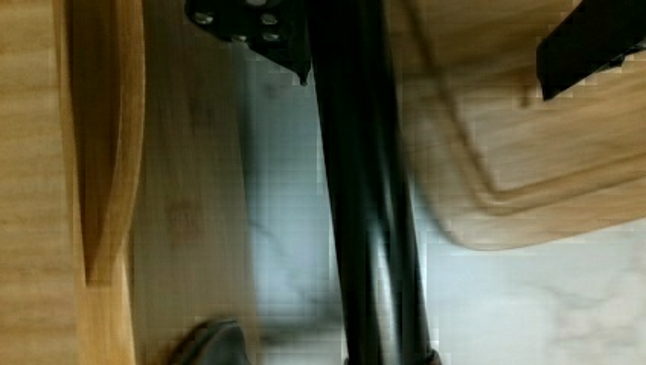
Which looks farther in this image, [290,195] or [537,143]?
[290,195]

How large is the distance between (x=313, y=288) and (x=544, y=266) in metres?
0.099

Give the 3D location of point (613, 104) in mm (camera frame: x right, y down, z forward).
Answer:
(112, -29, 186)

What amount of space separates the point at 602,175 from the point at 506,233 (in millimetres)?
43

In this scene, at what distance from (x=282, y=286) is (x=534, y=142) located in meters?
0.122

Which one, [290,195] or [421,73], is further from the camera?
[290,195]

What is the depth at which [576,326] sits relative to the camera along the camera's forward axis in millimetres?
197

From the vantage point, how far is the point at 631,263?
0.196 m

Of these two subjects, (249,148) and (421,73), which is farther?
(249,148)

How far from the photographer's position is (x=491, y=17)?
191mm

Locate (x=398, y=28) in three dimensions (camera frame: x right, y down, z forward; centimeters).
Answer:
(2.8, -6.2, 19.4)

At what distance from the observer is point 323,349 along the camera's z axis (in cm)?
20.7

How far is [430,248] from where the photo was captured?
0.205 metres

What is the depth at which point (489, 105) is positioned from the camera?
0.621ft

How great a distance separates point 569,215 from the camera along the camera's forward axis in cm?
18.6

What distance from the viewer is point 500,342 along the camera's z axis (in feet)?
0.655

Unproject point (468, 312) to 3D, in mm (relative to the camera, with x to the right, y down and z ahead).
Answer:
(59, 58, 202)

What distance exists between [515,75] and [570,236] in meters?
0.072

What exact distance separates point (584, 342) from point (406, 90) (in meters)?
0.129

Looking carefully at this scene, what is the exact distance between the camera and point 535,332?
0.651ft

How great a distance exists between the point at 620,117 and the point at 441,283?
0.098 m
